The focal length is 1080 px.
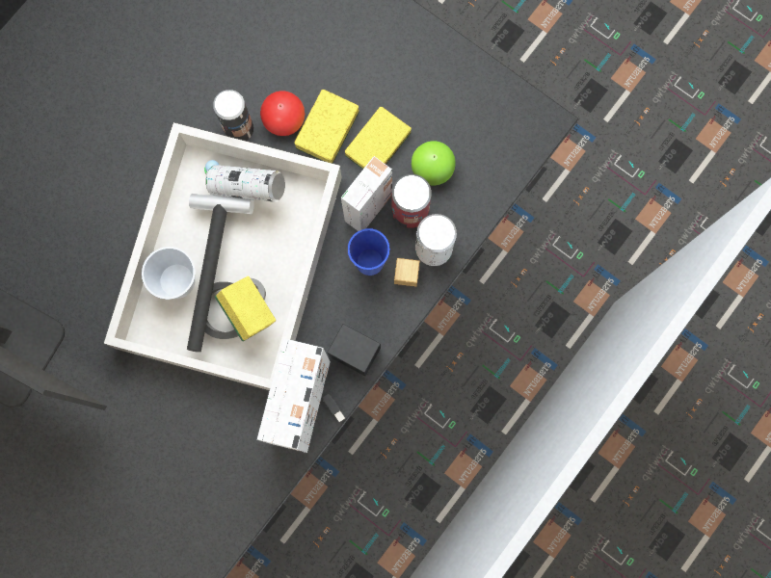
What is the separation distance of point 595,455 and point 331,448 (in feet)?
2.236

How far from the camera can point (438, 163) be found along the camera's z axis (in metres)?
1.872

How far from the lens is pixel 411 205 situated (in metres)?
1.806

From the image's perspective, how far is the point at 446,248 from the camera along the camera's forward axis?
1.795 meters

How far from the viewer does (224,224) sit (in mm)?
1874

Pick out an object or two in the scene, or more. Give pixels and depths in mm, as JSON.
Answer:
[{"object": "sponge", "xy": [327, 126], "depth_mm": 1925}]

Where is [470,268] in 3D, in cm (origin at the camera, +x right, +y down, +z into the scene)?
(22.7, -5.5, 287.8)

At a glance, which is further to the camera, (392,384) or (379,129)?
(392,384)

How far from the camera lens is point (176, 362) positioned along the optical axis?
1.809 meters

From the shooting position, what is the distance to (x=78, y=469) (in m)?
1.853

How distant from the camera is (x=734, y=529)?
275.7 cm

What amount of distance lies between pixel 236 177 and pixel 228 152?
0.097 meters

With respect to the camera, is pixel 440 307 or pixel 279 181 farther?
pixel 440 307

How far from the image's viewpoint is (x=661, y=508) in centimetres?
276.7

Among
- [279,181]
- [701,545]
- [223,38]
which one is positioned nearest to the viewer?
[279,181]

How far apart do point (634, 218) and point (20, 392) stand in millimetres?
1699

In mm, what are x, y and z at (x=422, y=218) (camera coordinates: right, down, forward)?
(64, -123, 1877)

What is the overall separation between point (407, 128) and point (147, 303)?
554 millimetres
